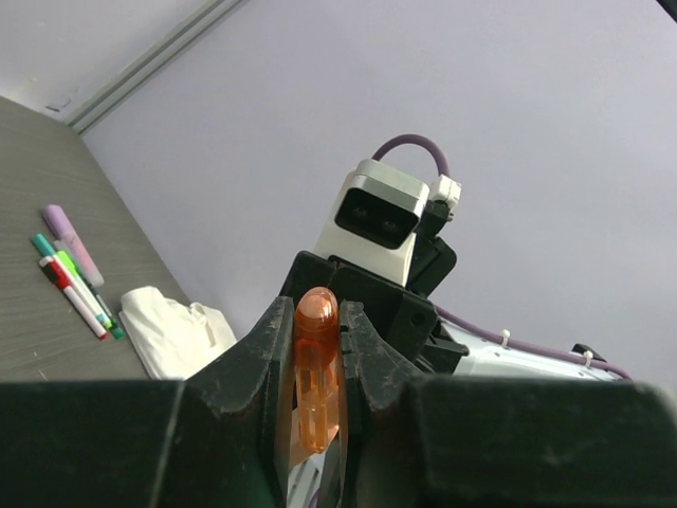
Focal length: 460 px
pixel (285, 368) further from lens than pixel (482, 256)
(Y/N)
N
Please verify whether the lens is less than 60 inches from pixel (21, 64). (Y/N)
Y
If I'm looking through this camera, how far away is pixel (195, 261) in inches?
Approximately 32.0 inches.
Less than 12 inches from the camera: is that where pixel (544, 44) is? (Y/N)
N
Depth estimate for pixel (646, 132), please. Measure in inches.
Pixel (646, 132) sits about 29.1 inches away.
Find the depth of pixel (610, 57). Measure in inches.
About 29.4 inches.
